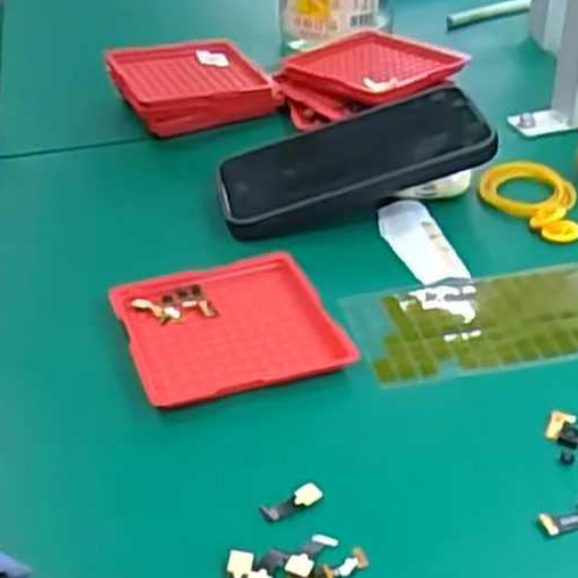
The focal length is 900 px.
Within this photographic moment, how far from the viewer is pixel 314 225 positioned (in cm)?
51.9

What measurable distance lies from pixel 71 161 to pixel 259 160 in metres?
0.135

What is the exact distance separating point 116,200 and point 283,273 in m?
0.138

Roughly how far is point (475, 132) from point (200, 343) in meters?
0.204

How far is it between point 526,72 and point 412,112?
19.0cm

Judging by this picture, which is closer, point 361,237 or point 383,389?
point 383,389

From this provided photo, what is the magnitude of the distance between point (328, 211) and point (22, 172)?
21.7 centimetres

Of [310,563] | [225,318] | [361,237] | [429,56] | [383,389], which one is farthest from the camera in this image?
[429,56]

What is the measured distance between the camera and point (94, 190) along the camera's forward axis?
22.43 inches

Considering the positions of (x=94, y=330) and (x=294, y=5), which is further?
(x=294, y=5)

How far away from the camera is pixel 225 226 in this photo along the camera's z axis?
51.6 cm

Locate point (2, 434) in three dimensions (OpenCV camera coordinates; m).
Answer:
(-0.145, 0.074, 0.442)

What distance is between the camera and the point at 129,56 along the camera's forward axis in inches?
26.20

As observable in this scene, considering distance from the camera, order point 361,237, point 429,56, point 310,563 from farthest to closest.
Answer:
point 429,56 > point 361,237 > point 310,563

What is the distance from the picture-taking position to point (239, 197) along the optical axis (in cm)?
53.4

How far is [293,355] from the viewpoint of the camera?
1.389 feet

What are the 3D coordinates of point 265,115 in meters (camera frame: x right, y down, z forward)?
(-0.018, -0.121, 0.636)

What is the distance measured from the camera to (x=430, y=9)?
81.6 cm

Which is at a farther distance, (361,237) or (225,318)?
(361,237)

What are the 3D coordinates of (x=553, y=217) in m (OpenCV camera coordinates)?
(0.146, -0.040, 0.514)

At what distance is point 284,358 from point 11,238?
8.17 inches

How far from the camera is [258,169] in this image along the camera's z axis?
0.551m

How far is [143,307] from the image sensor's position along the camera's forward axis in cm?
45.9
